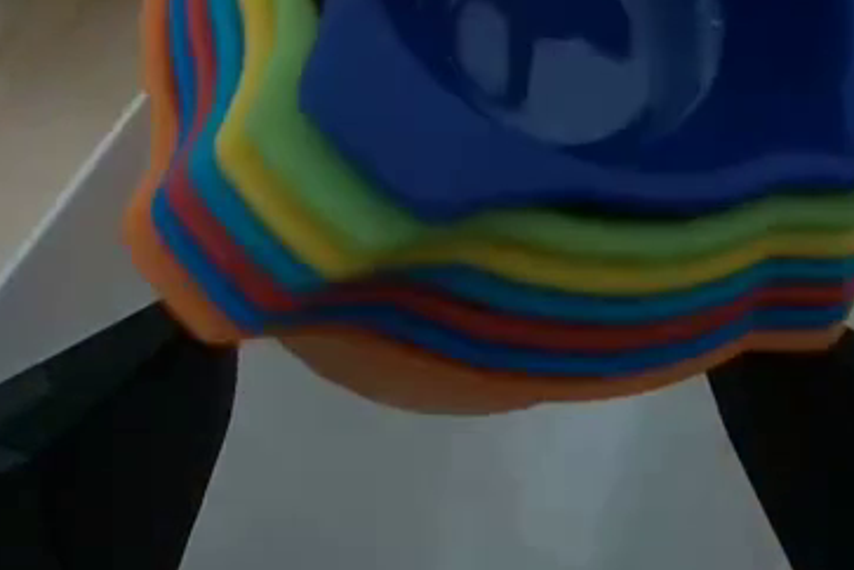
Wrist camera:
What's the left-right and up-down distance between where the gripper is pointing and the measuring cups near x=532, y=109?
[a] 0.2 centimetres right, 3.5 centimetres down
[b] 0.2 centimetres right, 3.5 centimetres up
[b] 0.2 centimetres right, 3.5 centimetres up

